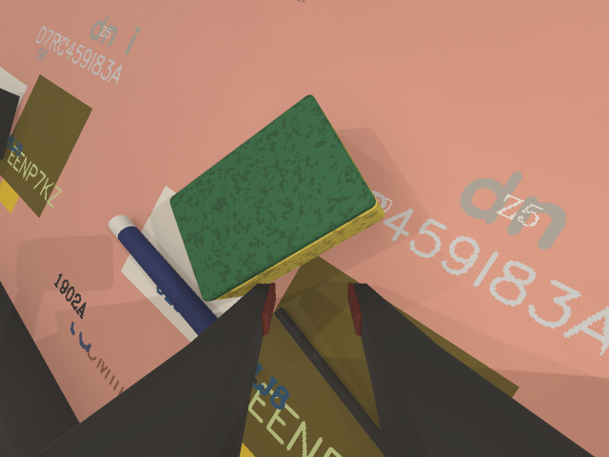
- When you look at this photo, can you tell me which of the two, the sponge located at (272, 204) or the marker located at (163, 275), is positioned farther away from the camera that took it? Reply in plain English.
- The marker is further.
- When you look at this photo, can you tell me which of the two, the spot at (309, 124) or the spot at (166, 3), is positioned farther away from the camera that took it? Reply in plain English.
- The spot at (166, 3) is further.
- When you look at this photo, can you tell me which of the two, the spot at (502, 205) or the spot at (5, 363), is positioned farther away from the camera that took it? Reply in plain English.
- The spot at (5, 363) is further.
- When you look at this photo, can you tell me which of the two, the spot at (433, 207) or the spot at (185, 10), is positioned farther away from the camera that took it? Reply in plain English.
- The spot at (185, 10) is further.
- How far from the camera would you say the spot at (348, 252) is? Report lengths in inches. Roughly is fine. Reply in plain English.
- That's 6in.
